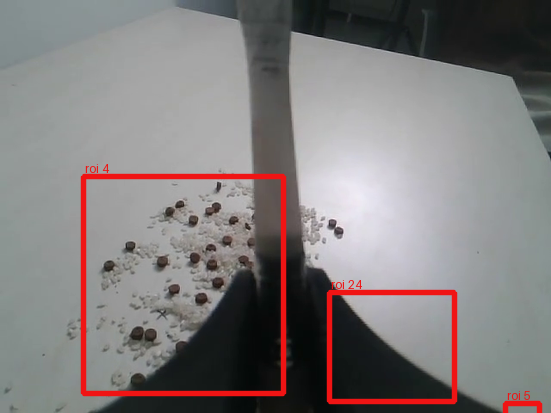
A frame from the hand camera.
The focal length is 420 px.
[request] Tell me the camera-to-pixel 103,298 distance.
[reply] 0.274 meters
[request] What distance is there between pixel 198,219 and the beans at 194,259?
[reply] 0.047 meters
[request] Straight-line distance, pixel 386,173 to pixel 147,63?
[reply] 0.377 meters
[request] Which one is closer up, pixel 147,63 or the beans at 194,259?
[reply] The beans at 194,259
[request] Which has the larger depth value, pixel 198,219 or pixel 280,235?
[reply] Pixel 198,219
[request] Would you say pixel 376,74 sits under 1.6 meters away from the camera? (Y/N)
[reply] Y
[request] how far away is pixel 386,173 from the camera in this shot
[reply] 0.448 meters
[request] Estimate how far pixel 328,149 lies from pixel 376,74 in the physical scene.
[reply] 0.288 meters
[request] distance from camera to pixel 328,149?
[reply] 0.477 meters
